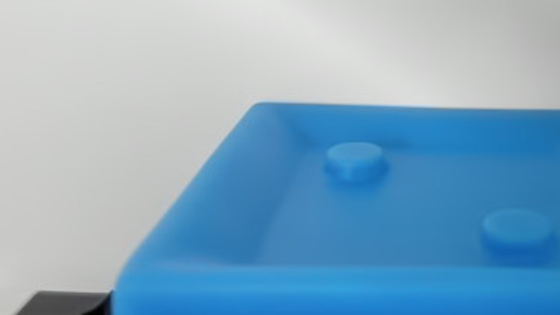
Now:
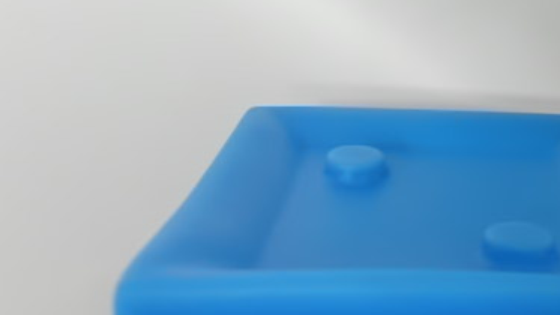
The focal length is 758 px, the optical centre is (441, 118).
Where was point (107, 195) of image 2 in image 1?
[73, 222]
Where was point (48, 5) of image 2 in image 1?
[4, 8]
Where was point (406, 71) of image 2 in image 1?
[409, 84]
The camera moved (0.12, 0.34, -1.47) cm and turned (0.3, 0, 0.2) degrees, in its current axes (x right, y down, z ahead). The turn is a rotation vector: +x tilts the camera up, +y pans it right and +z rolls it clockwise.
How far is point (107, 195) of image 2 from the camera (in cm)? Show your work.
Match in image 1: (73, 222)
Lens distortion: small
Without the rotation = (73, 222) rotated by (-0.3, 0, -0.2) degrees = (73, 227)
Disparity in x = 73 - 107 = -34 px
Pixels from centre = 73 - 441 = -368 px
Depth = (focal length * move right - pixels from centre * move ahead) / disparity = (758 * 0.12 - (-368) * (-1.47)) / (-34) = (90.96 - 540.96) / (-34) = -450 / (-34) = 13.2 cm
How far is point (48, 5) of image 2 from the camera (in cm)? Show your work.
Match in image 1: (4, 8)
Lens distortion: small
Without the rotation = (4, 8) rotated by (-0.3, 0, -0.2) degrees = (4, 14)
Disparity in x = 4 - 48 = -44 px
Pixels from centre = 4 - 441 = -437 px
Depth = (focal length * move right - pixels from centre * move ahead) / disparity = (758 * 0.12 - (-437) * (-1.47)) / (-44) = (90.96 - 642.39) / (-44) = -551.43 / (-44) = 12.5 cm
